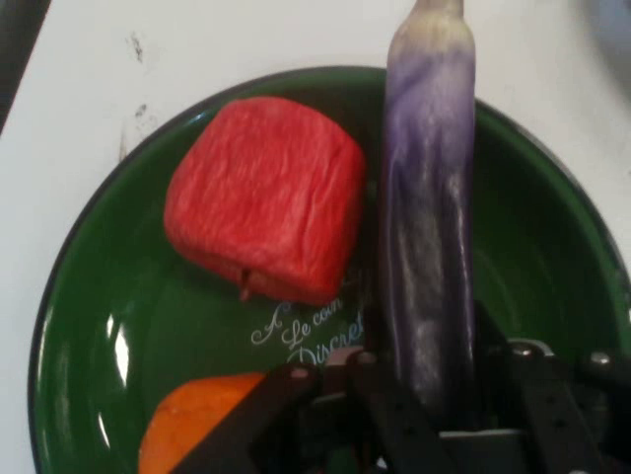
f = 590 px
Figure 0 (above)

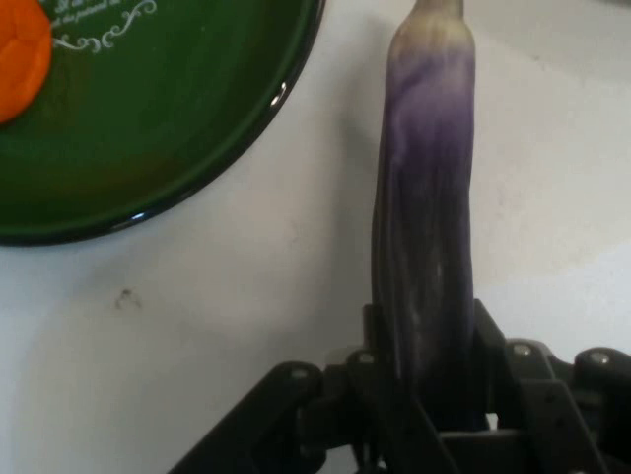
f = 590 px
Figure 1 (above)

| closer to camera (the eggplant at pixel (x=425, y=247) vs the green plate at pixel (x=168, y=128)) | the eggplant |
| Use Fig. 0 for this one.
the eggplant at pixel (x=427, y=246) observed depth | 16.0 centimeters |
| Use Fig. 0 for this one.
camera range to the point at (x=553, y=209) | 21.4 centimeters |
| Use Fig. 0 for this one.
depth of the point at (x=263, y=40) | 28.5 centimeters |
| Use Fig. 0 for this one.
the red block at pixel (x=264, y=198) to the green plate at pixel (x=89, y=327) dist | 11.1 centimeters |
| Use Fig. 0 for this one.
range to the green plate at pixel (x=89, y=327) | 25.5 centimeters |
